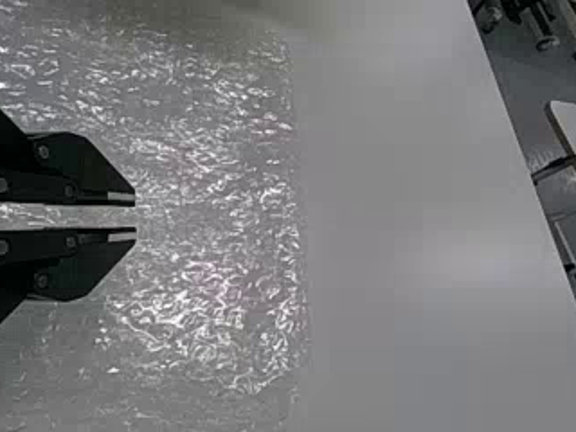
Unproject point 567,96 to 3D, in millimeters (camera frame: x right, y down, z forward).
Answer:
(2008, -860, 2755)

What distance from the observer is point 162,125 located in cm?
26.8

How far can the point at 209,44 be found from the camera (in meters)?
0.315

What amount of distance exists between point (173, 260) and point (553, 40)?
341.1 cm

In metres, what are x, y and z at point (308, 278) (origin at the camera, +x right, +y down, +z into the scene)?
(0.014, 0.044, 0.276)

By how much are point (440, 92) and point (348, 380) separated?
335mm

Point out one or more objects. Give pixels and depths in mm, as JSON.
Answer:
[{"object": "bubble wrap", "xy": [211, 270], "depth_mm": 246}]

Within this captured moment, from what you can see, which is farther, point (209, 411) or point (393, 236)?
point (393, 236)

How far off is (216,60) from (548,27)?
3403 millimetres

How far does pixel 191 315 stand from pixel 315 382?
91 mm

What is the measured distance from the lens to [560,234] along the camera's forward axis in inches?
71.86

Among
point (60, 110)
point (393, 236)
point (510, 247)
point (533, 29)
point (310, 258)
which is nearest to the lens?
point (60, 110)

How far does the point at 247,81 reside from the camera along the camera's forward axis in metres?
0.318

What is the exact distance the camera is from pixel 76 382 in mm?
196

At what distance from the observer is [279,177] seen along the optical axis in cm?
29.7

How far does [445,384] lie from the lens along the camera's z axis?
0.963ft

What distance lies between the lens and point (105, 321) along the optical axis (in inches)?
8.30

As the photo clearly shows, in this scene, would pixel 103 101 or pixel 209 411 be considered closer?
pixel 209 411
